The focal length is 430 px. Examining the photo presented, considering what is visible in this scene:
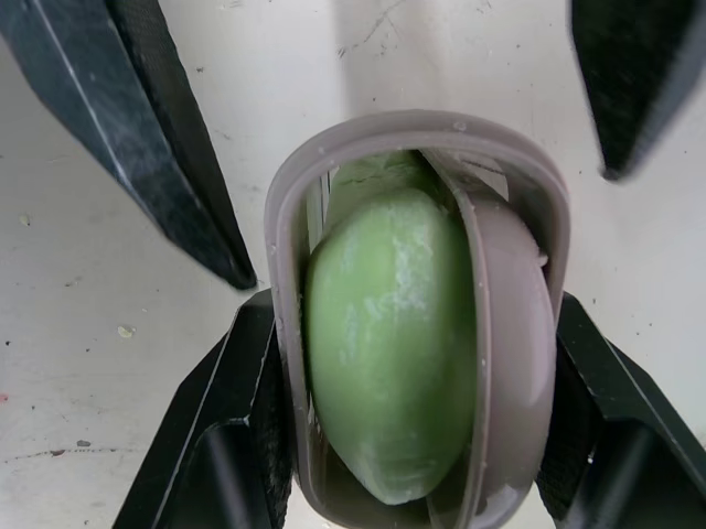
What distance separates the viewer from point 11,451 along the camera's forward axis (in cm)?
13.8

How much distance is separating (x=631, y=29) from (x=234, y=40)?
0.10 metres

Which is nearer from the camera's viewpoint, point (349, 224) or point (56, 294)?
point (349, 224)

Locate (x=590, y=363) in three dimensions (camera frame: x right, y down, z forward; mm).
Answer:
(35, 15, 63)

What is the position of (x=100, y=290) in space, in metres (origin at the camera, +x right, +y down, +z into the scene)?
(-0.080, 0.008, 0.132)

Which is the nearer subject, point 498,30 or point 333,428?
point 333,428

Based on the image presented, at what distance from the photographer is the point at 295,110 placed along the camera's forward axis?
131 millimetres

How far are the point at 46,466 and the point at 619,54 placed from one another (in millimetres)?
191

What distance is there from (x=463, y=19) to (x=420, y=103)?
1.14 inches

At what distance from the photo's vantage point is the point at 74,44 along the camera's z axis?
5.1 centimetres

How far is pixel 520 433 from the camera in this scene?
0.06 meters

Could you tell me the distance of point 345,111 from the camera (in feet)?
0.44

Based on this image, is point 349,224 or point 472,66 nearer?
point 349,224

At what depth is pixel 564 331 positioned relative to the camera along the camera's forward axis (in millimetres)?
68

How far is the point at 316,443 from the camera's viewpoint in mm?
68

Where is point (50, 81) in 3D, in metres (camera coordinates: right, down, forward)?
(-0.039, -0.023, 0.053)

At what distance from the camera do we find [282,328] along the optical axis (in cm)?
6.3

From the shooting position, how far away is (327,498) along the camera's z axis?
2.79 inches

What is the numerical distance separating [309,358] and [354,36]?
0.350 feet

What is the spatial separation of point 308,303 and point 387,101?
3.68 inches

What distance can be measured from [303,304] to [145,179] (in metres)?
0.03
